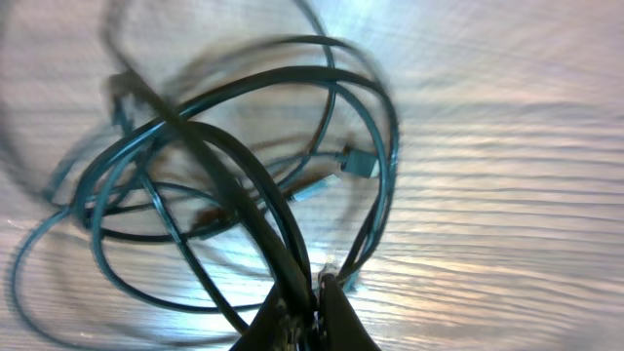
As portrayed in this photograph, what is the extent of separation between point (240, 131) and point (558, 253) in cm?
23.4

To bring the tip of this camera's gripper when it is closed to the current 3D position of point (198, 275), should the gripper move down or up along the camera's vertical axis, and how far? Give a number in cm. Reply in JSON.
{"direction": "down", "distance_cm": 2.9}

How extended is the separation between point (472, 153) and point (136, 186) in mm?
200

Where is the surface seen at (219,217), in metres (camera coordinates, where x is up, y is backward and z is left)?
(-0.025, -0.191, 0.056)

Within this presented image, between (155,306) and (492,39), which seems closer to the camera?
(492,39)

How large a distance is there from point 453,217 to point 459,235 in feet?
0.048

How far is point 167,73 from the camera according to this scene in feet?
0.544

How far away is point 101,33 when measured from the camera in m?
0.158

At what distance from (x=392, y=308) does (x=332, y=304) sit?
0.178 meters

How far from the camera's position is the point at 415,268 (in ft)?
0.714

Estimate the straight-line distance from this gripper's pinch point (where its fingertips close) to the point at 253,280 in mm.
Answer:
126

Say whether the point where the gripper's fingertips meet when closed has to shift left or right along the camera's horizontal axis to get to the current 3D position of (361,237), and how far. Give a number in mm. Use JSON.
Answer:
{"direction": "right", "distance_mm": 32}

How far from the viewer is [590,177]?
0.205 metres

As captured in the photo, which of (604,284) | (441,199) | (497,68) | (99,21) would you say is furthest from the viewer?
(604,284)

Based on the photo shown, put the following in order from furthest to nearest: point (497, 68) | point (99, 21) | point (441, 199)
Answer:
point (441, 199) > point (497, 68) > point (99, 21)

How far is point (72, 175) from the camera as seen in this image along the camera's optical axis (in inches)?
7.04

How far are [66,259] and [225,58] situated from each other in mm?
160

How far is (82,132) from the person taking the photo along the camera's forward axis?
17.2 centimetres

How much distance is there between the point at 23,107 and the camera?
166mm

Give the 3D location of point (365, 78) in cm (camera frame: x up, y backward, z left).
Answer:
(5.4, -17.5, -2.9)

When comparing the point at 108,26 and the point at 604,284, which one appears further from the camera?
the point at 604,284

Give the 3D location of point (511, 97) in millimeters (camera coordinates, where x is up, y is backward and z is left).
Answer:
(46, -184, -116)

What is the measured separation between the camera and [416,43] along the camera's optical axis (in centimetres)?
17.1

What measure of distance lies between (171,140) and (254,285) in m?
0.107

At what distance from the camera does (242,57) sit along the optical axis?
6.55 inches

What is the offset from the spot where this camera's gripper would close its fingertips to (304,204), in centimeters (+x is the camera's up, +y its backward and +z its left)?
(1.6, -10.1, 0.4)
